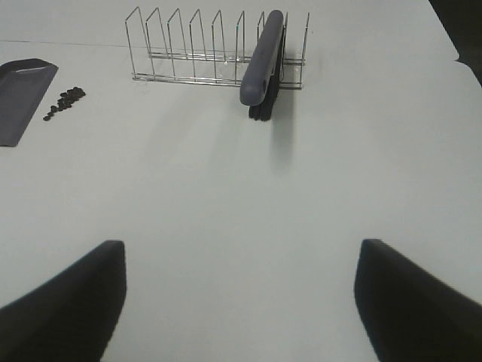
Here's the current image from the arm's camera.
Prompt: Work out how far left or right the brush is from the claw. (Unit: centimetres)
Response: Right 3.4 centimeters.

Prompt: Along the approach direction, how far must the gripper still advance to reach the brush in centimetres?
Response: 37.1 centimeters.

